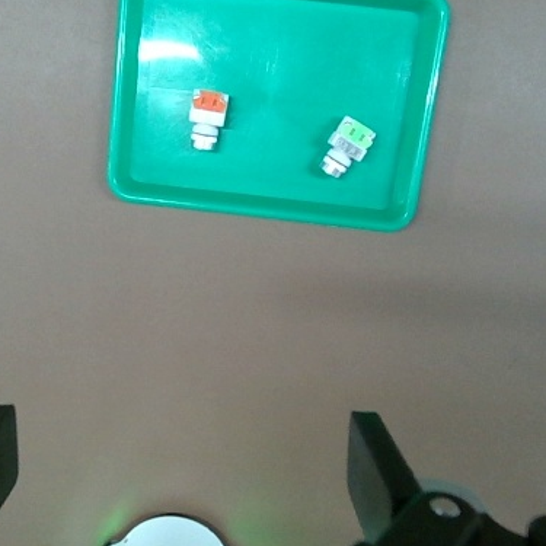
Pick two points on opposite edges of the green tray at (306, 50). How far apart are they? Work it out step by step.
Physical size ≈ 33.2 cm
Edge pixels: (117, 77), (431, 111)
Apparent size = √((431 - 117)² + (111 - 77)²) = 316 px
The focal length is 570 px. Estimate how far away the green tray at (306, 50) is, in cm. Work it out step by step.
Distance from the camera = focal length × physical size / apparent size = 570 × 33.2 / 316 = 59.9 cm
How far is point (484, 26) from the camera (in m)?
0.590
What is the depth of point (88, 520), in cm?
73.5
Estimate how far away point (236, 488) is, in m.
0.716
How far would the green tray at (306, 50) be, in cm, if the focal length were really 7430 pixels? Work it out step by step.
Distance from the camera = focal length × physical size / apparent size = 7430 × 33.2 / 316 = 780.6 cm
